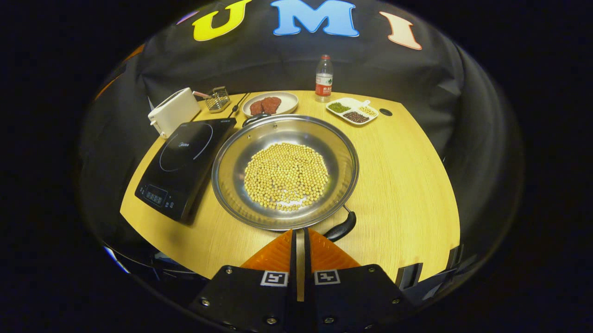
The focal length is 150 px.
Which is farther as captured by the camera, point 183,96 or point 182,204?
point 183,96

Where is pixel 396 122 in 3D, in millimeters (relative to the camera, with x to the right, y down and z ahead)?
(354, -193, 418)

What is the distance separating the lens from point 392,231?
0.705 ft

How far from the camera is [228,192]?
0.239m

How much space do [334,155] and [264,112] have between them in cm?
31.2

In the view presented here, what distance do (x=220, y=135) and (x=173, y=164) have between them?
157 mm

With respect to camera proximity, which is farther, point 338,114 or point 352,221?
point 338,114

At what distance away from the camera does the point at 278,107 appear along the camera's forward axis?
499 millimetres

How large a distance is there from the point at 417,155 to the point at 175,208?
24.33 inches

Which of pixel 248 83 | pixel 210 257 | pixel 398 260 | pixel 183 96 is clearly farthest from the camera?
pixel 248 83

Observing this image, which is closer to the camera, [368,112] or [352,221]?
[352,221]

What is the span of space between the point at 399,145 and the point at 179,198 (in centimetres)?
56.8

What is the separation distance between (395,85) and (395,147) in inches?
16.39

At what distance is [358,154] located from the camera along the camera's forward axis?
341 mm

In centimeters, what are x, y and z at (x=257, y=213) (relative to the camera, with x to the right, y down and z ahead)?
(-6.7, 8.4, 23.6)

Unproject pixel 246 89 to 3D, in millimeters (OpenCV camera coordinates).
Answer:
(-251, -458, 601)

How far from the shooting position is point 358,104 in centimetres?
46.9

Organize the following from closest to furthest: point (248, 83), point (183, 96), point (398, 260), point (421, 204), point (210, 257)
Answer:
point (398, 260) → point (210, 257) → point (421, 204) → point (183, 96) → point (248, 83)

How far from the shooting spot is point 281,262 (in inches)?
3.36

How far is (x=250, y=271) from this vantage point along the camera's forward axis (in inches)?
2.60

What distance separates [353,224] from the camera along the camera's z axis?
177mm

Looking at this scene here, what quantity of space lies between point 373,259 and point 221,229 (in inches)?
11.37

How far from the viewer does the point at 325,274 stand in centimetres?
6.6
